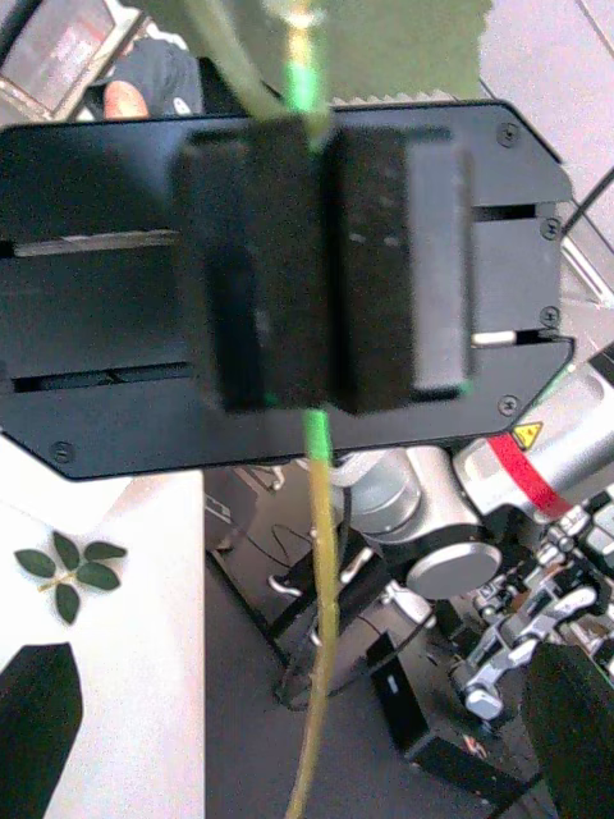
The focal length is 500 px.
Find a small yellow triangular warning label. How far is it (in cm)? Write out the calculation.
Position in the image: (527, 435)
Edge pixels: (518, 443), (539, 421)
Size in the image = sqrt((539 - 518)^2 + (443 - 421)^2) = 30 px
Real size ≈ 2.4 cm
Depth = focal length * real size / size in the image = 500 * 2.4 / 30 = 40.0 cm
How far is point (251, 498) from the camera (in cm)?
329.3
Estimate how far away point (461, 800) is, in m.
2.120
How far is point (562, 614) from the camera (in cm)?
224.6
